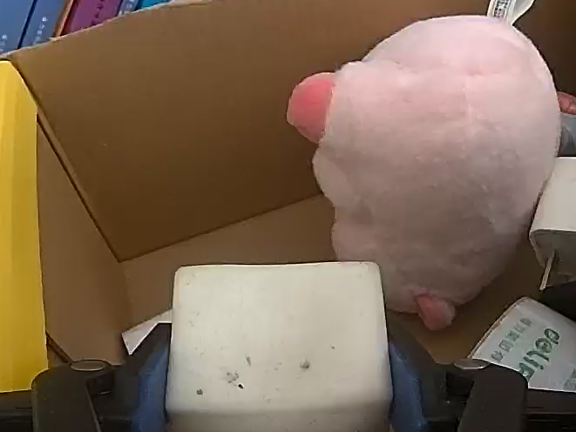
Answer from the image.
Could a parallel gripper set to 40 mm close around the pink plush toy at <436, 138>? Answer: No
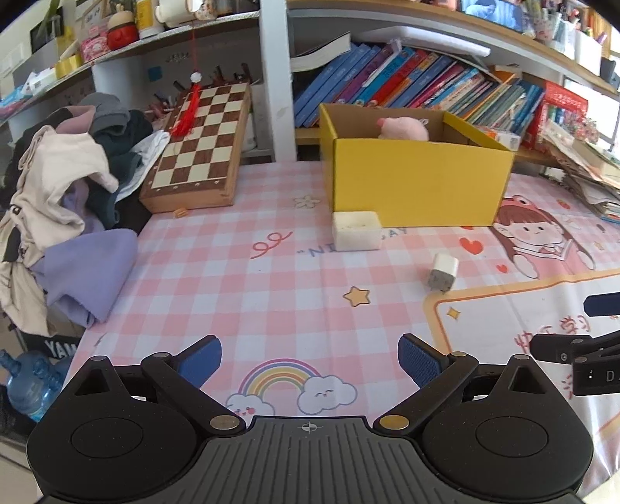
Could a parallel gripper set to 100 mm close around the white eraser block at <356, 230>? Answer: Yes
